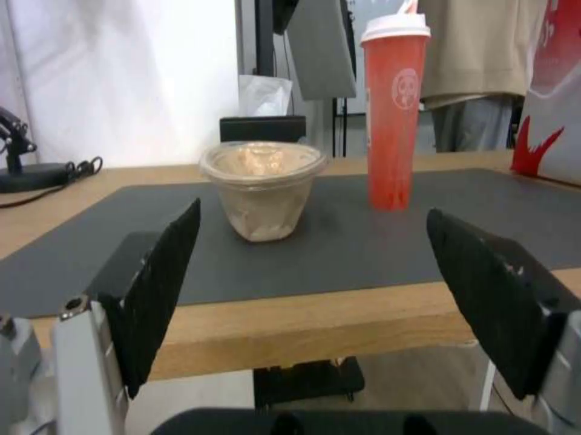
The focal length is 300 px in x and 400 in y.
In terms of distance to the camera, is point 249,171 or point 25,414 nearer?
point 25,414

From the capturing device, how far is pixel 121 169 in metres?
0.74

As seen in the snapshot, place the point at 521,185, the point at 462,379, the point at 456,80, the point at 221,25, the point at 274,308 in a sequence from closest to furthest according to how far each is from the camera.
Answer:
the point at 274,308
the point at 521,185
the point at 221,25
the point at 456,80
the point at 462,379

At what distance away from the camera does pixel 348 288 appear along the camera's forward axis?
0.816ft

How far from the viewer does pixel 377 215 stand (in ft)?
1.30

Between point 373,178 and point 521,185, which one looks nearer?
point 373,178

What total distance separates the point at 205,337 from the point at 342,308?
104 mm

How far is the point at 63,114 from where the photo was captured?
29.38 inches

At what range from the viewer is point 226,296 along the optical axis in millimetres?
246

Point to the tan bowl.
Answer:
(264, 186)

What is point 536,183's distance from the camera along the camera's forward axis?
1.673 feet

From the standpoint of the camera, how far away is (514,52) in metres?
0.98

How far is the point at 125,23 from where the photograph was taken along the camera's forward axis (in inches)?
28.54

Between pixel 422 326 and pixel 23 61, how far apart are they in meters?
0.97

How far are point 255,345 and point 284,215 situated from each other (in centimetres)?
12.4

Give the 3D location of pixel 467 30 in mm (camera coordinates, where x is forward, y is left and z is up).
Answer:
(1003, -620, 496)

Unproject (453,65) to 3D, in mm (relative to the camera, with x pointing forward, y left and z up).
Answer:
(1047, -595, 421)

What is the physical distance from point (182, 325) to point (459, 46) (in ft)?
3.86
